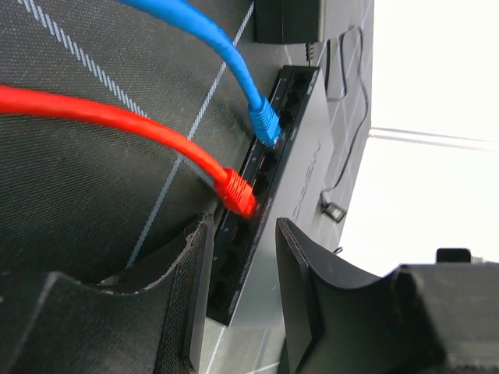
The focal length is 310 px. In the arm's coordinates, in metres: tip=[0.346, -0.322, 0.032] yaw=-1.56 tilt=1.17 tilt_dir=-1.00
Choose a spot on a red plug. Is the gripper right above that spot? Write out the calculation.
Red plug: at (236, 192)
Spot straight below the gripper: (210, 218)
Error right in the image ≈ -0.001 m
Error up in the image ≈ 0.017 m
Image right, in the arm's axes = (cos(yaw), sin(yaw)) = (cos(-1.56), sin(-1.56)) = (0.011, -1.000)
Image up, in the arm's axes = (-sin(yaw), cos(yaw)) = (1.000, 0.011)
Move = error right * image right + error up * image up = -0.001 * (0.011, -1.000) + 0.017 * (1.000, 0.011) = (0.017, 0.001) m
Target = tip + move = (0.346, -0.322) + (0.017, 0.001) = (0.363, -0.321) m
Length of the move = sqrt(0.017^2 + 0.001^2) = 0.017 m
Lined up (within 0.02 m)? 0.017 < 0.02, so yes
